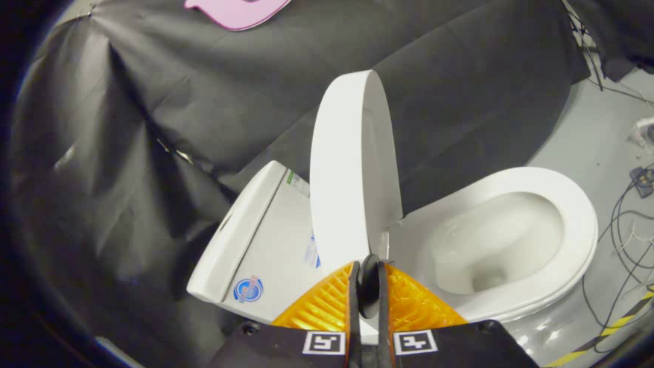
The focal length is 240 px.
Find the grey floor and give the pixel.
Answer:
(598, 139)

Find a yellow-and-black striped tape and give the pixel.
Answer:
(624, 320)

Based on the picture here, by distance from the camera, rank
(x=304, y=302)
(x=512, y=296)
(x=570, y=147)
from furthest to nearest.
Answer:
(x=570, y=147), (x=512, y=296), (x=304, y=302)

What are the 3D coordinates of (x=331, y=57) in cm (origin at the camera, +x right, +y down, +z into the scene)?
(-0.2, -36.4, 54.3)

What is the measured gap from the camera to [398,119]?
628mm

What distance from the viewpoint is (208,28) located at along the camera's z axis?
0.48m

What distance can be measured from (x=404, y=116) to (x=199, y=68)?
613 mm

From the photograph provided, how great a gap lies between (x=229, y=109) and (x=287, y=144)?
0.21m

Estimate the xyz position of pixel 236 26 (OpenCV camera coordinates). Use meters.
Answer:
(-0.268, -0.460, 0.483)

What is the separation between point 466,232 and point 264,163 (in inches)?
23.03

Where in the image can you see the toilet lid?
(353, 170)

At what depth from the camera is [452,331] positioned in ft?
0.21

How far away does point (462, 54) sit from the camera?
0.51 metres

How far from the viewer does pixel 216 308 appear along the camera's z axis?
427 millimetres

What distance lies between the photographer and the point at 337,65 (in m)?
0.56

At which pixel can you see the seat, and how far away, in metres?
[579, 221], 0.199 metres

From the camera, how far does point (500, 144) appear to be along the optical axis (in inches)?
26.08

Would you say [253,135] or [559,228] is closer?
[559,228]

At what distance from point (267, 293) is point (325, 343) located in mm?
300

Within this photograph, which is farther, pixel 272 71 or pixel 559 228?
pixel 272 71

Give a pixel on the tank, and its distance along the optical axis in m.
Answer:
[255,243], 0.366 m

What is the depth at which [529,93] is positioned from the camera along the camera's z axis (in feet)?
1.80
